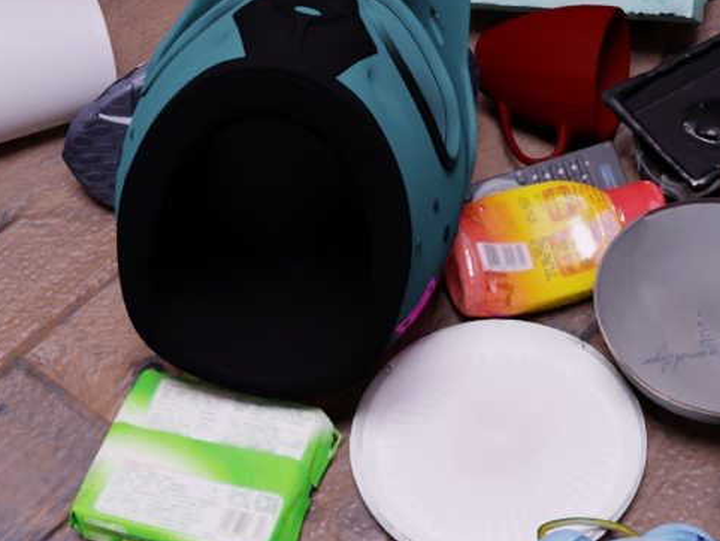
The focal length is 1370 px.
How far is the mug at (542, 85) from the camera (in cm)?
87.3
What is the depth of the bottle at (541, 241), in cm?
79.7
